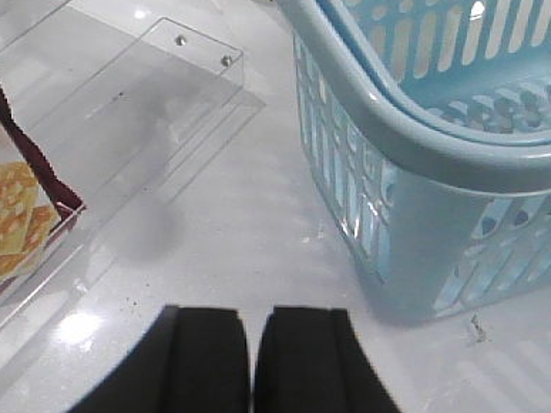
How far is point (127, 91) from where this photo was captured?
0.538 m

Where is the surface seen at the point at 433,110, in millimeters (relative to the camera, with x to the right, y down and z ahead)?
(115, -70, 512)

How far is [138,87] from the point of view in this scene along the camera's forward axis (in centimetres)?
54.1

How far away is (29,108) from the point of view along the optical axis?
52.7cm

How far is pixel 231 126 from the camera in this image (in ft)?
1.692

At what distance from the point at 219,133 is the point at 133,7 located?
17.2cm

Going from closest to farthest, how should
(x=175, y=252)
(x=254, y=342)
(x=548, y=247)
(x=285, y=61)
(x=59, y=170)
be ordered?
(x=548, y=247) < (x=254, y=342) < (x=175, y=252) < (x=59, y=170) < (x=285, y=61)

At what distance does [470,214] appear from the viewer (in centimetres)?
30.7

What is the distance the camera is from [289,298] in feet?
1.399

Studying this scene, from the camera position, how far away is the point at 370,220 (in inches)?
14.90

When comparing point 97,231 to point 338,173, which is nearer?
point 338,173

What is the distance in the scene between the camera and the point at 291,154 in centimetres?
49.8

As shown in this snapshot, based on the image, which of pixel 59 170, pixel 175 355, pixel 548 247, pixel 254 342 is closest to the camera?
pixel 175 355

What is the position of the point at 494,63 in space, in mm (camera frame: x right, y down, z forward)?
(161, -105, 519)

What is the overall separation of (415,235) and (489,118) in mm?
208

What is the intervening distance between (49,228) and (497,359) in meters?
0.275

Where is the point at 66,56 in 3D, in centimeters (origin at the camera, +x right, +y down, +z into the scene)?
(-17.1, -12.2, 56.5)

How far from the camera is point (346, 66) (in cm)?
27.9

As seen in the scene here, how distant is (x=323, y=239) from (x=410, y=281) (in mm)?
94

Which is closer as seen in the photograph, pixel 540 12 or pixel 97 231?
pixel 97 231

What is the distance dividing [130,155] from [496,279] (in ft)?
0.859

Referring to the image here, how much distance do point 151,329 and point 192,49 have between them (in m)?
0.488

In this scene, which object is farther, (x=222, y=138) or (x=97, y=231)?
(x=222, y=138)
